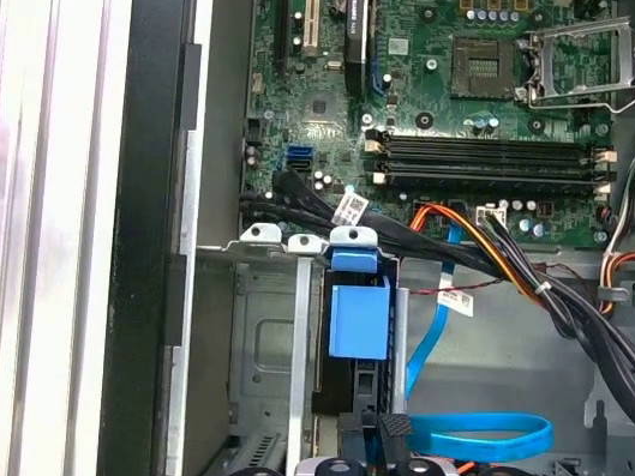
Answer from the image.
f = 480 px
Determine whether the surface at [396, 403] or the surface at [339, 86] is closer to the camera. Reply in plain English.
Out of the surface at [396, 403] and the surface at [339, 86], closest to the camera is the surface at [396, 403].
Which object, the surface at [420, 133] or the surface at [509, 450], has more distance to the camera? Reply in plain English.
Checking the surface at [420, 133] against the surface at [509, 450], the farther from the camera turns out to be the surface at [420, 133].
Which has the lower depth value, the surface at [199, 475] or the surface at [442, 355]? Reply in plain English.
Measured from the camera, the closer of the surface at [199, 475] and the surface at [442, 355] is the surface at [199, 475].
